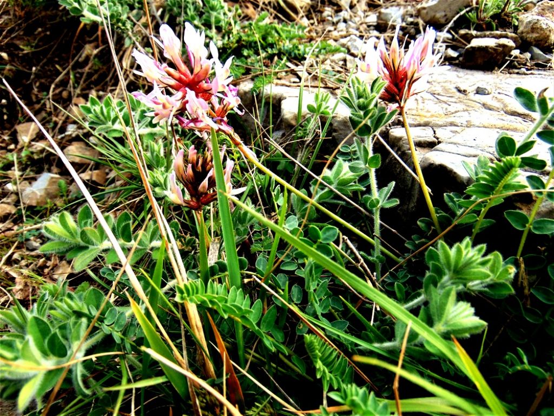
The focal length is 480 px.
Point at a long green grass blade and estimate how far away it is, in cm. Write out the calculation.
Location: (365, 290)
Opposite edges: (230, 197), (471, 375)
Size in pixels = √((471 - 230)² + (375 - 197)²) = 300 px
Physical size ≈ 13.8 cm
Depth = focal length · physical size / size in pixels = 480 · 13.8 / 300 = 22.1 cm
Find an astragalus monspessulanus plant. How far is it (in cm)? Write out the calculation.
Location: (402, 82)
Opposite edges: (396, 28), (437, 232)
Size in pixels = √((437 - 396)² + (232 - 28)²) = 208 px
Physical size ≈ 12.1 cm
Depth = focal length · physical size / size in pixels = 480 · 12.1 / 208 = 27.9 cm
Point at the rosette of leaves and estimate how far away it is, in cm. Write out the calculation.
Location: (95, 237)
Opposite edges: (43, 233), (159, 239)
Size in pixels = √((159 - 43)² + (239 - 233)²) = 116 px
Physical size ≈ 6.3 cm
Depth = focal length · physical size / size in pixels = 480 · 6.3 / 116 = 26.1 cm
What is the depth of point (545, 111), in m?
0.242
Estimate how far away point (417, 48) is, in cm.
27.4
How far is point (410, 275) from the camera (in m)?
0.277
